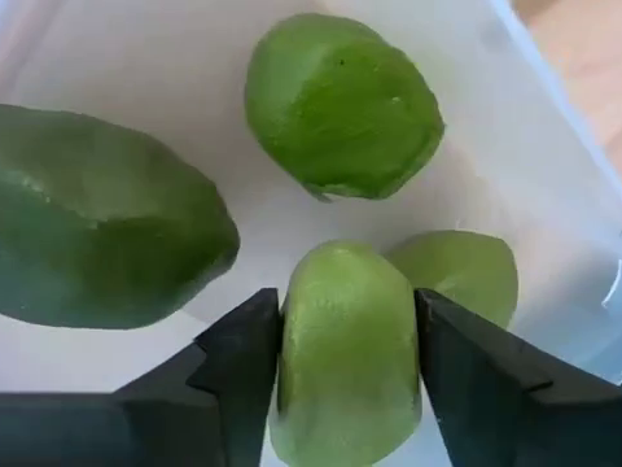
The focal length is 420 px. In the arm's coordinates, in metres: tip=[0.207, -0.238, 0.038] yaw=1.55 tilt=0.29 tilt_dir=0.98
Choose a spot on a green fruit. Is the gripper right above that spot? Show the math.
Green fruit: at (347, 350)
Going straight down, the gripper lands at: (351, 310)
Offset right in the picture ≈ -0.008 m
Offset up in the picture ≈ 0.007 m, ignoring height (the point only appears below the landing spot because of the viewpoint)
Picture right, in the arm's axes = (cos(yaw), sin(yaw)) = (cos(1.55), sin(1.55)) = (0.021, 1.000)
Picture up, in the arm's axes = (-sin(yaw), cos(yaw)) = (-1.000, 0.021)
Move = offset right · picture right + offset up · picture up = -0.008 · (0.021, 1.000) + 0.007 · (-1.000, 0.021) = (-0.007, -0.008) m
New position = tip + move = (0.207, -0.238) + (-0.007, -0.008) = (0.200, -0.246) m
Length of the move = √((-0.007)² + (-0.008)²) = 0.011 m
Lined up (within 0.02 m)? 0.011 < 0.02, so yes
